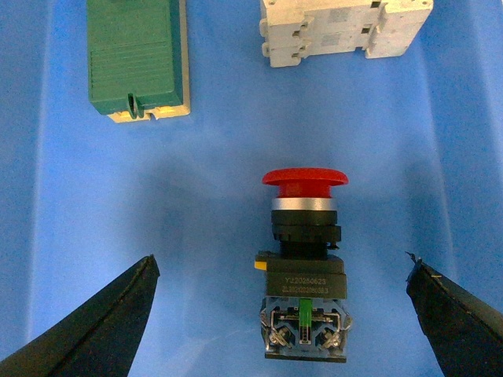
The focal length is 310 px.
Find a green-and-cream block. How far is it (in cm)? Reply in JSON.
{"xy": [137, 58], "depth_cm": 15.2}
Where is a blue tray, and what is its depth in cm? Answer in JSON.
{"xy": [64, 197], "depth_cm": 17.5}
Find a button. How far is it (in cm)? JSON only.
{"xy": [302, 274], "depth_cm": 12.5}
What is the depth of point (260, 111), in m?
0.175
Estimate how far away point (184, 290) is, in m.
0.162
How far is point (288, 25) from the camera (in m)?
0.145
